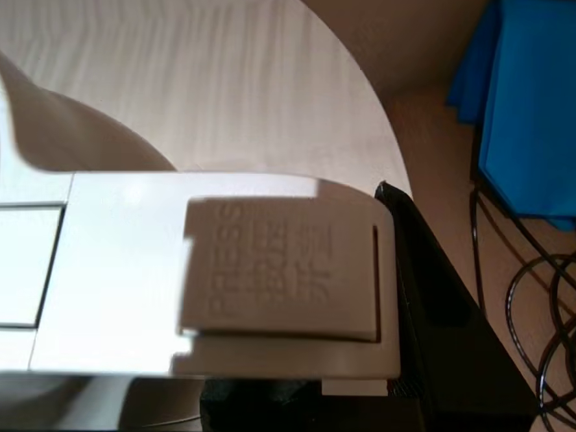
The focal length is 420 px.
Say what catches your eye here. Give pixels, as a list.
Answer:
- kettle (152, 268)

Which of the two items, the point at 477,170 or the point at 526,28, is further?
the point at 477,170

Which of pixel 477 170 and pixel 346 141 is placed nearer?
pixel 346 141

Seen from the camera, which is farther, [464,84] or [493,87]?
[464,84]

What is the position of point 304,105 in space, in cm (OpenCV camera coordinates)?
(1.1, -7.1, 26.9)

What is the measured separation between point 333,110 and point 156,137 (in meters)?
0.116

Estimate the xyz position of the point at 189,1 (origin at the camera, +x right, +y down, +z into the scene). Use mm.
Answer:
(-74, -162, 316)

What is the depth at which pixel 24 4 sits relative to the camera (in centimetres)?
34.1

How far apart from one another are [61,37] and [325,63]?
0.668 ft

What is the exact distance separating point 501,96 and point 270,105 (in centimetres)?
29.6

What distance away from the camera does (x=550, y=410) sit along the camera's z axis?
1.457 ft

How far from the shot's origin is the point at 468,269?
512 millimetres

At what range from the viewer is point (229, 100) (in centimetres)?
27.8

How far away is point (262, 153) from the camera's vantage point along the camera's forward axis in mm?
258

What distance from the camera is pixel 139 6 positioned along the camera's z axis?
322mm

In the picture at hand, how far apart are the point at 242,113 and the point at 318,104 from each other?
50 millimetres

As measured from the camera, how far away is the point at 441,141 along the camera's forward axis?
582 millimetres

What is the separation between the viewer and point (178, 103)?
0.283 metres
